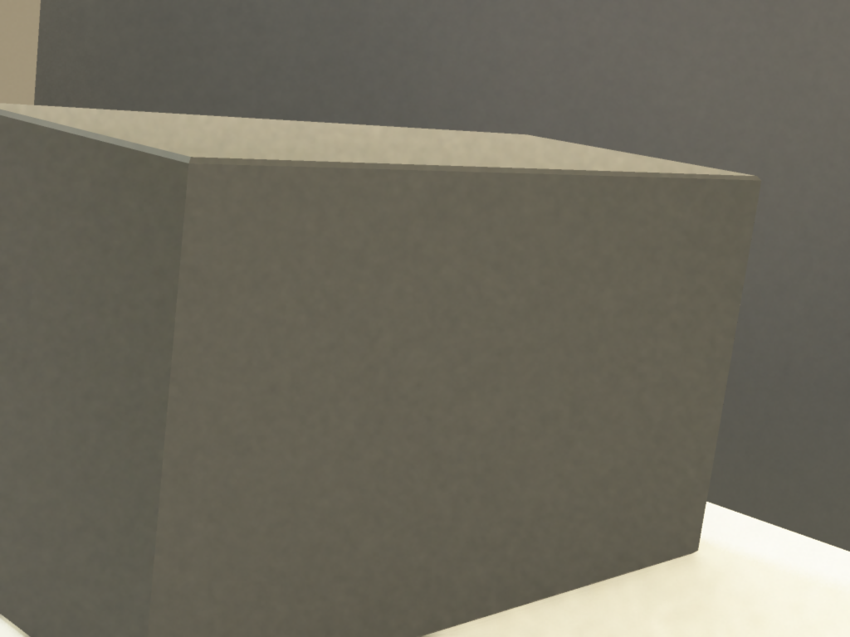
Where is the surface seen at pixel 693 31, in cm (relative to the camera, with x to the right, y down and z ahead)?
(10.2, -10.9, 52.2)

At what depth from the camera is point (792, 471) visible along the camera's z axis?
508mm

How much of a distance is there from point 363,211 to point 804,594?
14.0 centimetres

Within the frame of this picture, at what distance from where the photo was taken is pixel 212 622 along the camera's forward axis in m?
0.208

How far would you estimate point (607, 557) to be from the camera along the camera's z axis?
0.280m

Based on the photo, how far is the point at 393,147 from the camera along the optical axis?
0.805 ft

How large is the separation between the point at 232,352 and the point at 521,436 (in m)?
0.071

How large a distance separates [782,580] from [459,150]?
11.9 centimetres

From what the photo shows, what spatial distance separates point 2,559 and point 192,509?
4.9 cm

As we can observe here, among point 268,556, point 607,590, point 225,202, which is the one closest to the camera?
point 225,202

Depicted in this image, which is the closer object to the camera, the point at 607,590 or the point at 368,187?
the point at 368,187

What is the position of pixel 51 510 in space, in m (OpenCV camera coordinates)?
(-0.059, 0.030, 0.218)

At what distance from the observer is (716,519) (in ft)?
1.083

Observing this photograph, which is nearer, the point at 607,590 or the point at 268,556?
the point at 268,556

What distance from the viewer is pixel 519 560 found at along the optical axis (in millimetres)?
259

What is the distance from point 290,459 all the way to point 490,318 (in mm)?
46

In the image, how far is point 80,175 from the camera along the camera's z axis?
0.676 ft

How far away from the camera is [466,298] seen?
0.760ft

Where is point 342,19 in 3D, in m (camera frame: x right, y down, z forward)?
(-0.039, -0.140, 0.644)

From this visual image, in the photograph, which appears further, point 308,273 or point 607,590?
point 607,590

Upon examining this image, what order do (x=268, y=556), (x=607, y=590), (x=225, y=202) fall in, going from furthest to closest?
(x=607, y=590) > (x=268, y=556) > (x=225, y=202)

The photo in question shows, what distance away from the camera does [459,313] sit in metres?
0.231

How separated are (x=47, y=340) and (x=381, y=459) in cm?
5.7
